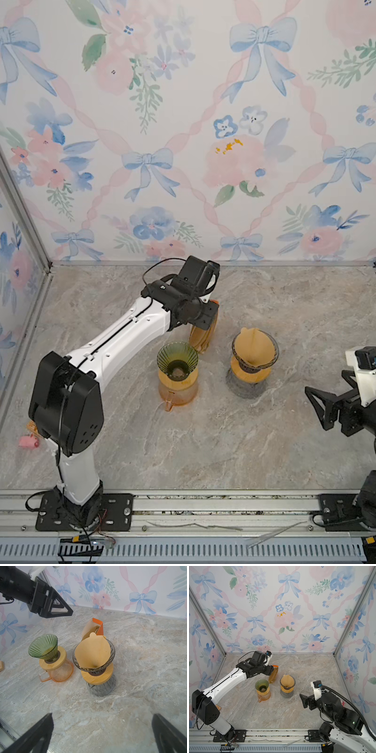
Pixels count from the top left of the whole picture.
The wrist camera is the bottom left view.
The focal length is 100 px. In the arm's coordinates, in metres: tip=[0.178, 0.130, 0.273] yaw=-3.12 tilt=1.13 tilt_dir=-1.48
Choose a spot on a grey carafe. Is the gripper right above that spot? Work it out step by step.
Grey carafe: at (102, 689)
Spot straight below the gripper: (114, 737)
Error right in the image ≈ -0.031 m
Error up in the image ≈ 0.119 m
Image right, in the arm's axes = (cos(yaw), sin(yaw)) = (cos(-3.12), sin(-3.12)) = (-1.000, -0.022)
Image up, in the arm's axes = (-sin(yaw), cos(yaw)) = (0.022, -1.000)
Move = error right × image right + error up × image up = -0.031 × (-1.000, -0.022) + 0.119 × (0.022, -1.000) = (0.034, -0.118) m
Target = tip + move = (0.178, 0.130) + (0.034, -0.118) = (0.212, 0.012) m
Length of the move = √(0.034² + (-0.118)²) = 0.123 m
Lined up (within 0.02 m)? 0.123 ≥ 0.02, so no
